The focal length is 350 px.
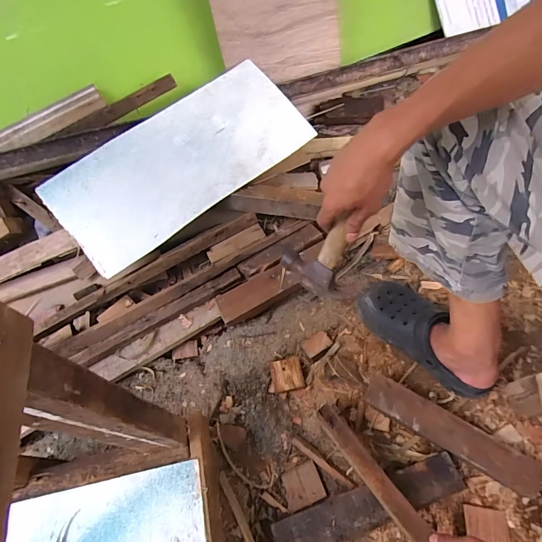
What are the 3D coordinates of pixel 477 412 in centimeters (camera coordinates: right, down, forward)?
(37.1, 25.3, 63.4)

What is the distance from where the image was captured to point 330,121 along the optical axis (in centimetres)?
100.4

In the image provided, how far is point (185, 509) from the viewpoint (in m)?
0.519

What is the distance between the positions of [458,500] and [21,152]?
1135mm

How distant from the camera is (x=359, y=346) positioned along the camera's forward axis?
723 mm

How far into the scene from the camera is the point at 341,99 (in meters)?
0.982

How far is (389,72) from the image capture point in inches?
37.11

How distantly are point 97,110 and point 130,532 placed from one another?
895 millimetres

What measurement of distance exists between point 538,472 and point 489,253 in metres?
0.375

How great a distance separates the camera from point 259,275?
2.527ft

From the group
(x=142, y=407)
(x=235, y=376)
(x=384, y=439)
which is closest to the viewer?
(x=142, y=407)

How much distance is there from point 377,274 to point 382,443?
0.342 meters

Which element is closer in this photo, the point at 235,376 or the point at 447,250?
the point at 447,250

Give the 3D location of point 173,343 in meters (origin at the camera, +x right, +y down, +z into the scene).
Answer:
(-0.206, 0.152, 0.745)

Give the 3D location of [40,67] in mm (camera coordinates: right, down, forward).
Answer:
(-629, -554, 961)

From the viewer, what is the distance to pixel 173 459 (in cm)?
55.1

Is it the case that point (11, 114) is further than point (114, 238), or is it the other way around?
point (11, 114)

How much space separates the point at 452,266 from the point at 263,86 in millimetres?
631

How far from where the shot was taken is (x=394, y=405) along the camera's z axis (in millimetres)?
618

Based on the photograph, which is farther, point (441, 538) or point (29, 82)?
point (29, 82)

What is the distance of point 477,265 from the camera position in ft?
1.597

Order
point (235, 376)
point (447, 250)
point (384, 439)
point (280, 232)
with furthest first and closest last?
point (280, 232)
point (235, 376)
point (384, 439)
point (447, 250)

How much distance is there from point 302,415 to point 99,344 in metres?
0.439
